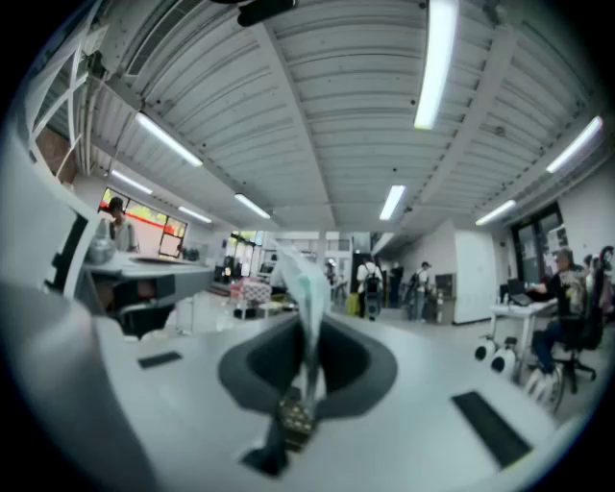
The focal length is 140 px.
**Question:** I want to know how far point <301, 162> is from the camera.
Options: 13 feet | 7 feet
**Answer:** 7 feet

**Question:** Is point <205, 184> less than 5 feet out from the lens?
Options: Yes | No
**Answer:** No

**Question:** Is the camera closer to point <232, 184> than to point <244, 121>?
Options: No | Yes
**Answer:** No

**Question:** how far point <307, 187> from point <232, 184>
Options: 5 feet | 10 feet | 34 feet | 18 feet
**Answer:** 5 feet

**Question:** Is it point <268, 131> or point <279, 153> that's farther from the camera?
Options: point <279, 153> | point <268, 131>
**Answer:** point <279, 153>

